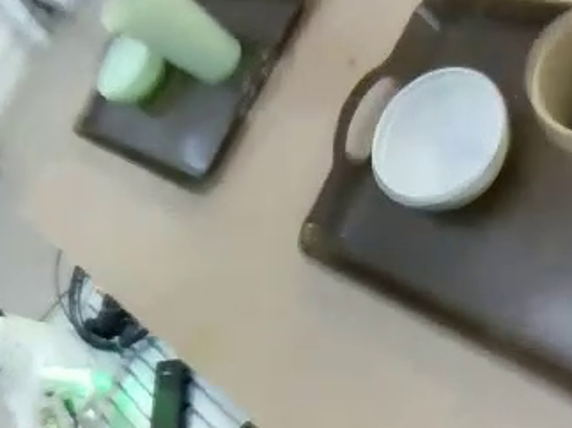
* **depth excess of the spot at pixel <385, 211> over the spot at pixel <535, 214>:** 10 centimeters
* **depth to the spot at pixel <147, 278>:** 75 centimeters
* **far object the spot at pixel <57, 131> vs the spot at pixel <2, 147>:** the spot at pixel <2, 147>
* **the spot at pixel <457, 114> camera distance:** 49 centimeters
